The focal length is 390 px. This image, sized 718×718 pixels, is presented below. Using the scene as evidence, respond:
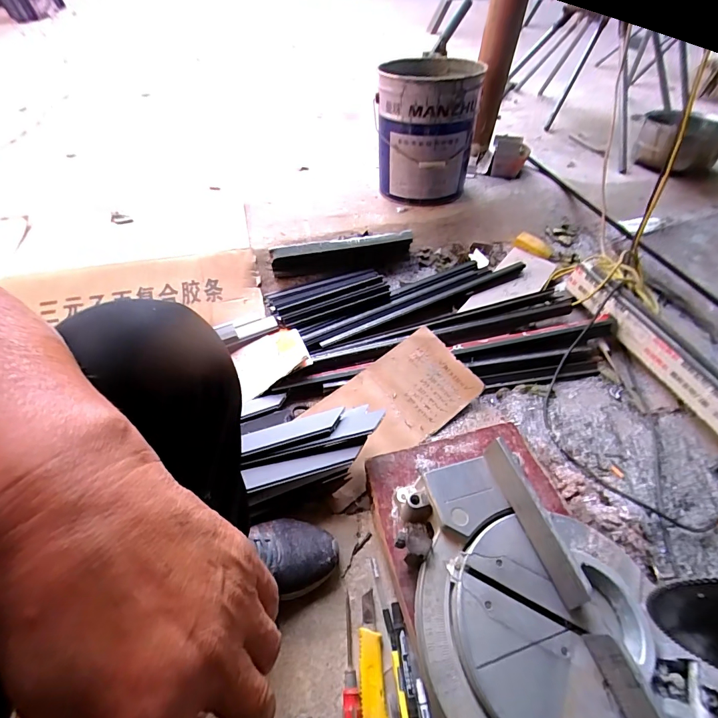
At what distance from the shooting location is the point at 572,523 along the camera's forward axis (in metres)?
0.571

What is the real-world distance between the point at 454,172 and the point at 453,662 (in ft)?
3.530

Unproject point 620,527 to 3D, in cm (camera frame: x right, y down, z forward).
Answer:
(40.8, 26.2, 60.8)

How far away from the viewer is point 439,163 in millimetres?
1026

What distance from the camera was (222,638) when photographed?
164 mm

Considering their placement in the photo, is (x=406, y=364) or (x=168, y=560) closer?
(x=168, y=560)

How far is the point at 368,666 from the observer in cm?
53.0

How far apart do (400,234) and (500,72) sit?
70.8 cm

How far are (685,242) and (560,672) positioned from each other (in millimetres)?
1227

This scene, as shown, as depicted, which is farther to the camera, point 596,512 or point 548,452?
point 548,452

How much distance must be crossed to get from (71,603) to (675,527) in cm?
84.6

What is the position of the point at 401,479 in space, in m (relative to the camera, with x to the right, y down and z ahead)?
(0.075, 0.211, 0.684)

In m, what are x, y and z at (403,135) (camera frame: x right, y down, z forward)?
(0.115, -0.576, 1.004)

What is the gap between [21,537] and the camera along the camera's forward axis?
14.4 cm

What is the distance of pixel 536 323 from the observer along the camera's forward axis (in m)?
0.938

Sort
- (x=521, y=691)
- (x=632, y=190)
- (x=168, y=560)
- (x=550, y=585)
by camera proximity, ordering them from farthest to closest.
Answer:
(x=632, y=190) > (x=550, y=585) > (x=521, y=691) > (x=168, y=560)

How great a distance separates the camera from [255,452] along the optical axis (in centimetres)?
63.0

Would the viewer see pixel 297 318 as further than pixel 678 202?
No

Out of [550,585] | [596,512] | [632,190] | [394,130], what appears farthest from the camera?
[632,190]

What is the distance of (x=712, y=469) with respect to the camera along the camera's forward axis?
2.382 ft

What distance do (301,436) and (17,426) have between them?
19.50 inches

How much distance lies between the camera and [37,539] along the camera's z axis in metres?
0.145

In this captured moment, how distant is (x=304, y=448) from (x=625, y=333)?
757 mm
